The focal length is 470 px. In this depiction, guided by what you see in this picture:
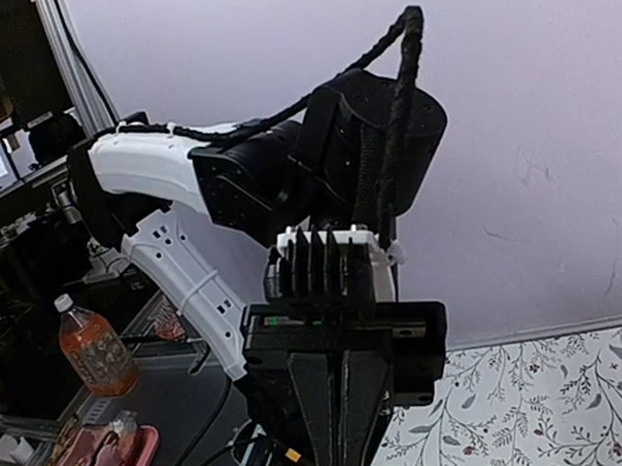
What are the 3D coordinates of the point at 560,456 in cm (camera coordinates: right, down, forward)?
(25.3, 22.9, 39.8)

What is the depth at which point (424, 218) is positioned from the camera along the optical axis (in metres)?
0.613

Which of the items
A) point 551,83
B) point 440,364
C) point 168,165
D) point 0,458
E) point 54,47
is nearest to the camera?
point 440,364

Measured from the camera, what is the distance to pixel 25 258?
3.060 m

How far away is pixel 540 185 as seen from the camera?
54.5 cm

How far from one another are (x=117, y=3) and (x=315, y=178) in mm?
505

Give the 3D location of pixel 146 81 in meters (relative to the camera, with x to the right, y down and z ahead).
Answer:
(-0.235, -0.216, 0.624)

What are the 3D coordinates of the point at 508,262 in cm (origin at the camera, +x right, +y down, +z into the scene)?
(26.9, 3.9, 60.6)

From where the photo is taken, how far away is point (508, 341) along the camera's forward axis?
600 mm

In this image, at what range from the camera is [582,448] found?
0.395m

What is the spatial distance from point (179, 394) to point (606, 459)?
0.619 meters

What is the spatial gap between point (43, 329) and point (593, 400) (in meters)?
3.489

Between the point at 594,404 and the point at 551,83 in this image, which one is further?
the point at 551,83

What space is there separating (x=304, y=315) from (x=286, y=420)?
1.030ft

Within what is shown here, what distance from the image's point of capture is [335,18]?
1.705 feet

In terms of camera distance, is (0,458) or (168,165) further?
(0,458)

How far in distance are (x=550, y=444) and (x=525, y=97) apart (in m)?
0.394

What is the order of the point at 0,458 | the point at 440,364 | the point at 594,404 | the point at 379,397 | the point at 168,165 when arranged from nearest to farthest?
1. the point at 379,397
2. the point at 440,364
3. the point at 168,165
4. the point at 594,404
5. the point at 0,458

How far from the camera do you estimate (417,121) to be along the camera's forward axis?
230mm

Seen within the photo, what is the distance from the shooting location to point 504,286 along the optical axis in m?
0.626

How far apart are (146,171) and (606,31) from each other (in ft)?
1.656

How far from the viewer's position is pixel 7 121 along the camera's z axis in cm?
414.4

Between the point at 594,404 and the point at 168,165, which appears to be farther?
the point at 594,404
